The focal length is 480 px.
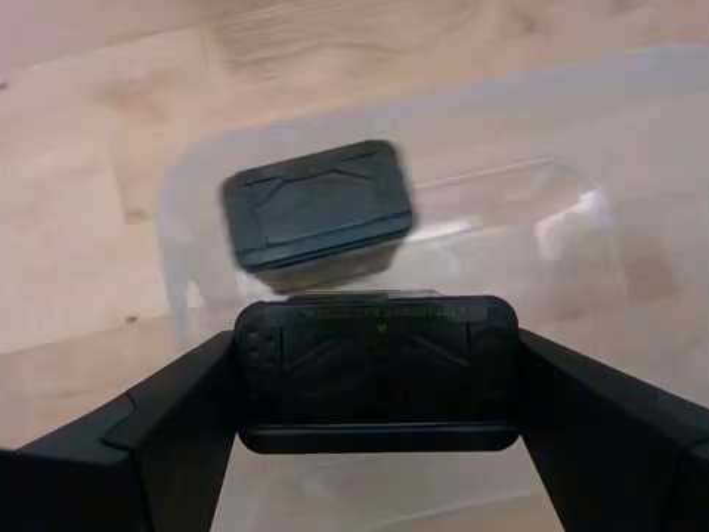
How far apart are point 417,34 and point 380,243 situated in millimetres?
151

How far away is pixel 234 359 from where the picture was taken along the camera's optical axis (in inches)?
3.73

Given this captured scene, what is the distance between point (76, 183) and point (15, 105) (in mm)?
53

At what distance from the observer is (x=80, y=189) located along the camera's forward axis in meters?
0.228

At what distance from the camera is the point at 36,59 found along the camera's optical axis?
23.4cm

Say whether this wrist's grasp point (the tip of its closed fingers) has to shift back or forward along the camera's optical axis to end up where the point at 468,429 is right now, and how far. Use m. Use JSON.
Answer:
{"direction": "back", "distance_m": 0.019}

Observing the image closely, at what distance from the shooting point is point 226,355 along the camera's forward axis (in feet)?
0.298

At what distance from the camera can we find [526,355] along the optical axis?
0.301 ft

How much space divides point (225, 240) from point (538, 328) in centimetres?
15.5

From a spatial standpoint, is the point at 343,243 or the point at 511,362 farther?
the point at 343,243

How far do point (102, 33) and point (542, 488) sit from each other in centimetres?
31.0

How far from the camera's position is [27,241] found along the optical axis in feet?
0.735

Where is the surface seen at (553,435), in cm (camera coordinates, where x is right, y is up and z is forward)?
(3.4, -2.9, 8.4)

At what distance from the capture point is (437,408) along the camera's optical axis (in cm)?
9.2

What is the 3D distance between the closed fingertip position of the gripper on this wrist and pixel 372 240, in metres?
0.045

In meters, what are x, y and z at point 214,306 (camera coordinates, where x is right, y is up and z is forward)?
(-0.067, -0.020, 0.225)

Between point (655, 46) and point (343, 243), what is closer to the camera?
point (343, 243)

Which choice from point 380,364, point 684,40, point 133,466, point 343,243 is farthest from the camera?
point 684,40

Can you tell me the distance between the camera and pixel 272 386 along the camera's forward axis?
92mm

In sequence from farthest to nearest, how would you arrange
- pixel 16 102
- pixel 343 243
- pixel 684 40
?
pixel 684 40
pixel 16 102
pixel 343 243

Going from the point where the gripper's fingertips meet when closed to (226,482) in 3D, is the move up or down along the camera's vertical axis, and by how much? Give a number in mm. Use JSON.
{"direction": "down", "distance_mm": 80}

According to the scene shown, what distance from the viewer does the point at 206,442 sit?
0.266ft

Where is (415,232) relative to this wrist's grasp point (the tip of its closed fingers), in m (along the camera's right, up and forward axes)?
(0.027, 0.036, 0.125)

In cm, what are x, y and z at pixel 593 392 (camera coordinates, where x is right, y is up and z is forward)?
(3.5, -1.9, 7.3)

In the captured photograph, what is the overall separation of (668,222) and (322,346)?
0.220m

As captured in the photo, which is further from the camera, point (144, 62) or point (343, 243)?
point (144, 62)

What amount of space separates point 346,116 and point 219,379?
181 mm
